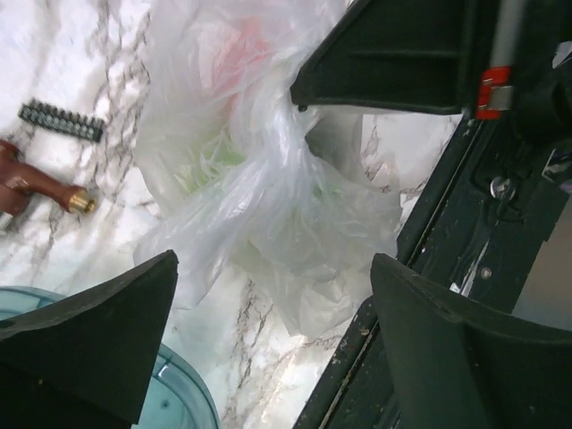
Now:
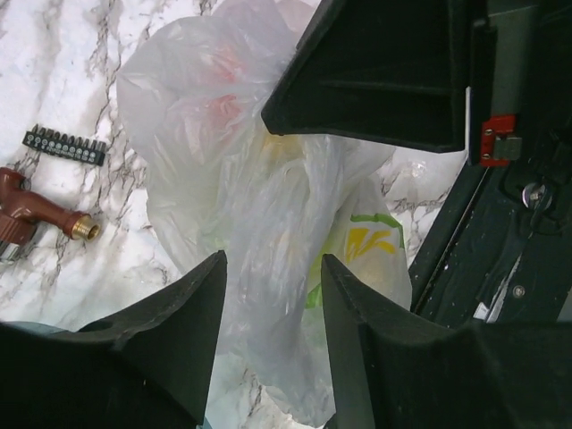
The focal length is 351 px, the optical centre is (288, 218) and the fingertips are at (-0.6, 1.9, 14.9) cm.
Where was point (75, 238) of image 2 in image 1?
[71, 211]
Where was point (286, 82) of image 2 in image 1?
[321, 50]
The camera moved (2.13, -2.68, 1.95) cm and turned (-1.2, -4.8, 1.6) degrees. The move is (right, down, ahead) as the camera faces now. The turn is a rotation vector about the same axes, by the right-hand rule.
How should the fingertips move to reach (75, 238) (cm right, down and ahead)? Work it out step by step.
Match in image 1: (71, 211)
Lens distortion: small
Corrected for the turn = (71, 211) rotated by (1.2, 4.8, -1.6) degrees = (109, 210)
Shift in x = 109 − 75 = 34 px
Pixels from centre = 109 − 288 = -179 px
Depth = (focal length × move right − pixels from centre × move ahead) / shift = (351 × 2.13 − (-179) × 1.95) / 34 = (747.63 − (-349.05)) / 34 = 1096.68 / 34 = 32.3 cm
Right of the camera ≈ -19.8 cm
Down from the camera ≈ 1.8 cm
Offset = (right, down, depth) − fingertips = (-19.8, 1.8, 32.3) − (-0.6, 1.9, 14.9) = (-19.2, -0.1, 17.4) cm
Between the fingers? no
